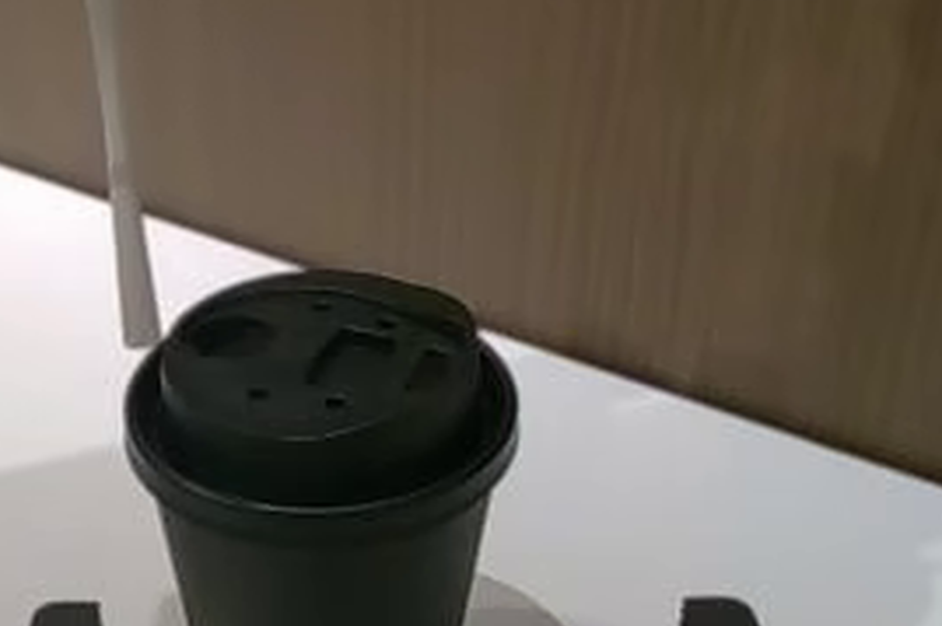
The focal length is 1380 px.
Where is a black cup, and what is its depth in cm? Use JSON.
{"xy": [316, 417], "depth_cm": 28.9}
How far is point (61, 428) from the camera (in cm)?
46.8
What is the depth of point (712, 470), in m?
0.44
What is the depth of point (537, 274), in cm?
49.6
